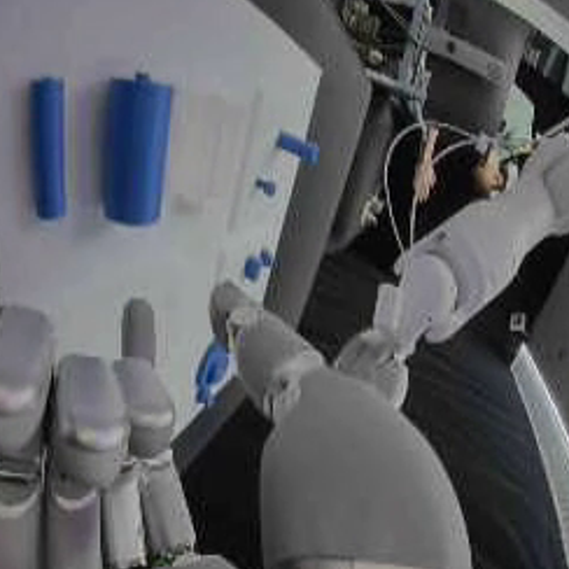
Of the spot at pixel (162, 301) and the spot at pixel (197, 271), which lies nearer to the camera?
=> The spot at pixel (162, 301).
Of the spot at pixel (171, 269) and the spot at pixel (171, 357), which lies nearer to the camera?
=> The spot at pixel (171, 269).
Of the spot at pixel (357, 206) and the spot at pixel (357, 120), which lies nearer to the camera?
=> The spot at pixel (357, 120).
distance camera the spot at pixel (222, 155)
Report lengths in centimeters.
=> 25.8 cm.
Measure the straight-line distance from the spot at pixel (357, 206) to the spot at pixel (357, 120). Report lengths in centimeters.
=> 100.4 cm.
